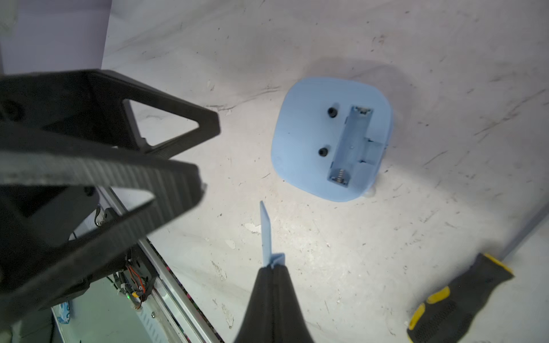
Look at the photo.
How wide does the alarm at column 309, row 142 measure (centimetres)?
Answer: 9.0 cm.
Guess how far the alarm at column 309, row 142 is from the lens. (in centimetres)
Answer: 16.2 cm.
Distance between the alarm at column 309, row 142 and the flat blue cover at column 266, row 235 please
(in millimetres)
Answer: 88 mm.
